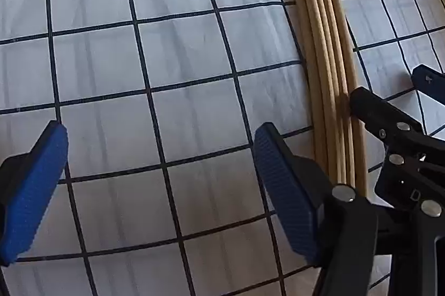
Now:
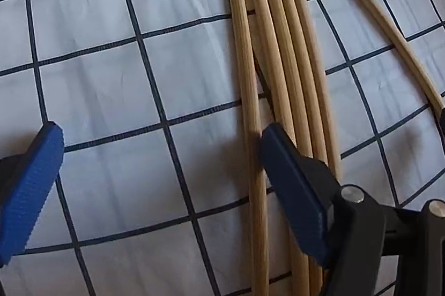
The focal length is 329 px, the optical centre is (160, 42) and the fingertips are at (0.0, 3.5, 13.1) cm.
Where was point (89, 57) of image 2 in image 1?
[179, 21]
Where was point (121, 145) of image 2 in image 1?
[205, 88]
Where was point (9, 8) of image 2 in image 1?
out of view
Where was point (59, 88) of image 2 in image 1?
[157, 42]
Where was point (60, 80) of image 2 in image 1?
[157, 35]
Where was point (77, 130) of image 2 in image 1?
[168, 75]
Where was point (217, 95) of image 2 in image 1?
[272, 60]
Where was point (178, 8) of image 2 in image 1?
out of view
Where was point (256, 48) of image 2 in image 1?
[296, 29]
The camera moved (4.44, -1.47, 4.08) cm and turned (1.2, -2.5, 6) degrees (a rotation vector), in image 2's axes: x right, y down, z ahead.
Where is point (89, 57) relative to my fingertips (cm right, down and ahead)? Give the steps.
Match in image 1: (179, 21)
Lens distortion: small
Corrected for the turn = (179, 21) rotated by (-1.2, 2.5, -6) degrees = (191, 25)
Disparity in x = 191 - 89 = 102 px
Pixels from centre = 191 - 160 = 31 px
Depth = (focal length * move right - pixels from centre * move ahead) / disparity = (329 * 4.44 - 31 * 4.08) / 102 = (1460.76 - 126.48) / 102 = 1334.28 / 102 = 13.1 cm
Right of the camera = (x - centre x) * depth / focal length = (89 - 160) * 13.1 / 329 = -2.8 cm
Down from the camera = (y - centre y) * depth / focal length = (57 - 42) * 13.1 / 329 = 0.6 cm
Offset = (right, down, depth) - fingertips = (-2.8, 0.6, 13.1) - (0.0, 3.5, 13.1) = (-2.8, -2.9, 0.0) cm
Is that point where the fingertips would close? no
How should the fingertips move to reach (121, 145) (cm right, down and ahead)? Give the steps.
Match in image 1: (205, 88)
Lens distortion: small
Corrected for the turn = (205, 88) rotated by (-1.2, 2.5, -6) degrees = (225, 90)
Disparity in x = 225 - 121 = 104 px
Pixels from centre = 225 - 160 = 65 px
Depth = (focal length * move right - pixels from centre * move ahead) / disparity = (329 * 4.44 - 65 * 4.08) / 104 = (1460.76 - 265.2) / 104 = 1195.56 / 104 = 11.5 cm
Right of the camera ≈ -1.4 cm
Down from the camera ≈ 3.8 cm
Offset = (right, down, depth) - fingertips = (-1.4, 3.8, 11.5) - (0.0, 3.5, 13.1) = (-1.4, 0.3, -1.6) cm
Is that point where the fingertips would close? yes
